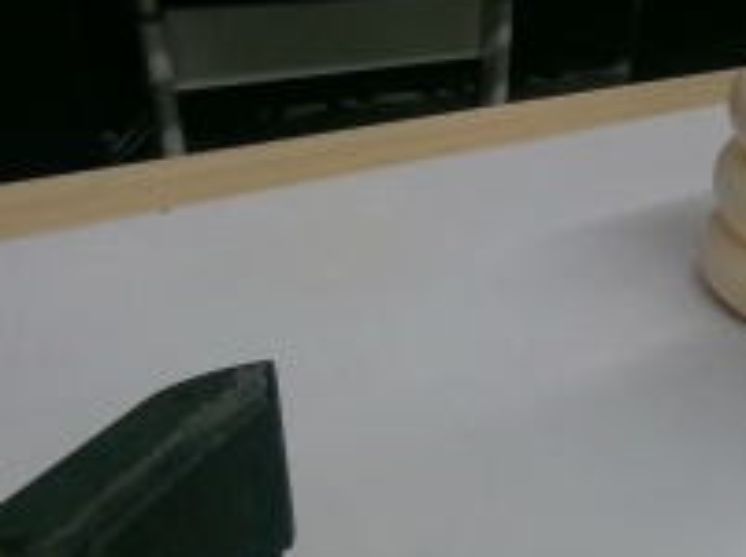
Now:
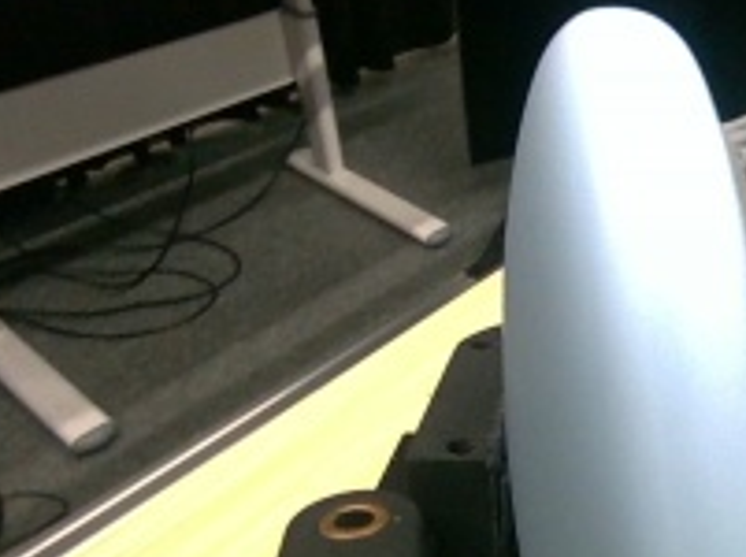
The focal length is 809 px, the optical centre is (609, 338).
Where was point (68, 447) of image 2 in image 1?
hidden
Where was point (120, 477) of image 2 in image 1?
hidden
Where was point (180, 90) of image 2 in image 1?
[386, 38]
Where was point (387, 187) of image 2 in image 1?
hidden
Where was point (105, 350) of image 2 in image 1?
hidden
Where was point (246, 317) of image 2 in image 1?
hidden
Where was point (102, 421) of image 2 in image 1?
hidden
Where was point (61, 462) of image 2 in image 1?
hidden
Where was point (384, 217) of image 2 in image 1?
hidden
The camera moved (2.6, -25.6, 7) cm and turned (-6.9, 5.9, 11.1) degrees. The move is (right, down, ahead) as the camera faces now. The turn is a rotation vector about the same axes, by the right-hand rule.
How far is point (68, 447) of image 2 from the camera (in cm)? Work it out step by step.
Match in image 1: hidden, so can't triangulate
Depth ≈ 123.7 cm
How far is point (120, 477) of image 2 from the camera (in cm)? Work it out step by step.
Match in image 1: hidden, so can't triangulate
Depth ≈ 123.7 cm
